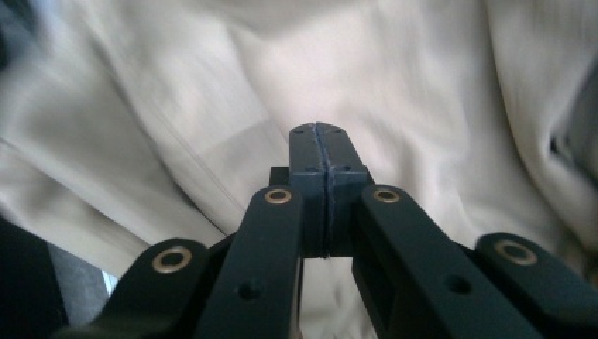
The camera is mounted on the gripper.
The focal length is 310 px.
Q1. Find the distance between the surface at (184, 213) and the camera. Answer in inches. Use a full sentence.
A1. The estimated depth of the surface at (184, 213) from the camera is 7.0 in.

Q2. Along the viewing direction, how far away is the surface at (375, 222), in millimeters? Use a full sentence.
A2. Along the camera's viewing axis, the surface at (375, 222) is 71 mm out.

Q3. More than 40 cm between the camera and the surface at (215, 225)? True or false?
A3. False.

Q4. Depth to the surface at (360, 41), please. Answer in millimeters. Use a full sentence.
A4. The surface at (360, 41) is at a depth of 169 mm.

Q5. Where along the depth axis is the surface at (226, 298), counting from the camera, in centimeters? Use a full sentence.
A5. Seen from the camera, the surface at (226, 298) lies at a depth of 5.1 cm.

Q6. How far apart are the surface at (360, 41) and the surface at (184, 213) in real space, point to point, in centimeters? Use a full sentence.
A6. The segment joining the surface at (360, 41) and the surface at (184, 213) has a length of 14.0 cm.

